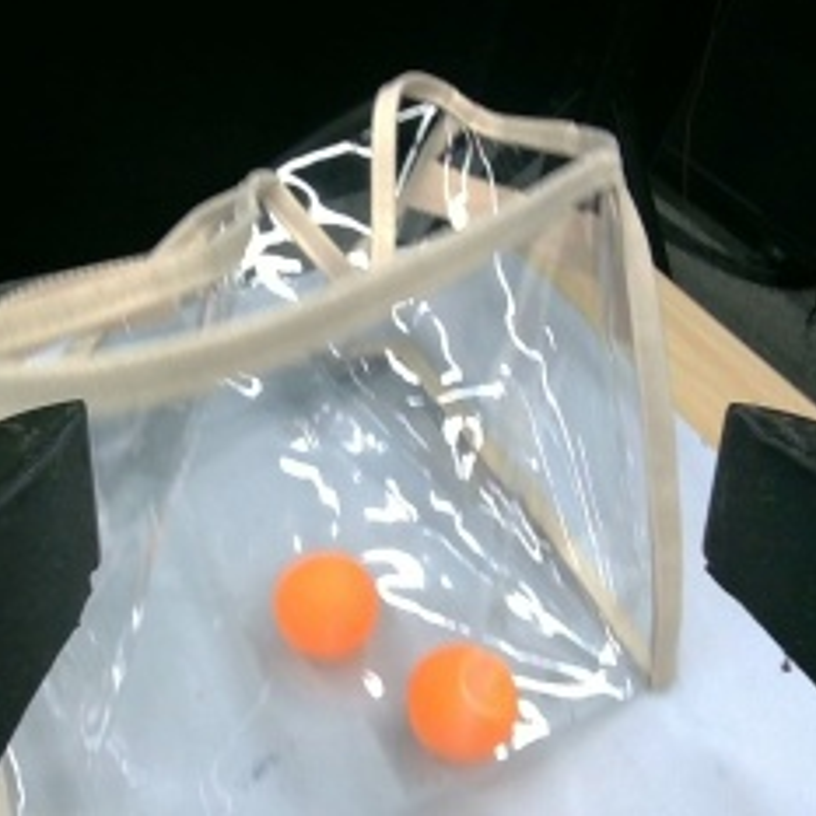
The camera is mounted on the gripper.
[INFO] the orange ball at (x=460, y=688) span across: 1.5 in
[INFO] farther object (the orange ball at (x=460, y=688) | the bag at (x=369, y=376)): the bag
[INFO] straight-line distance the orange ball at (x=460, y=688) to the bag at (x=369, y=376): 7.1 in
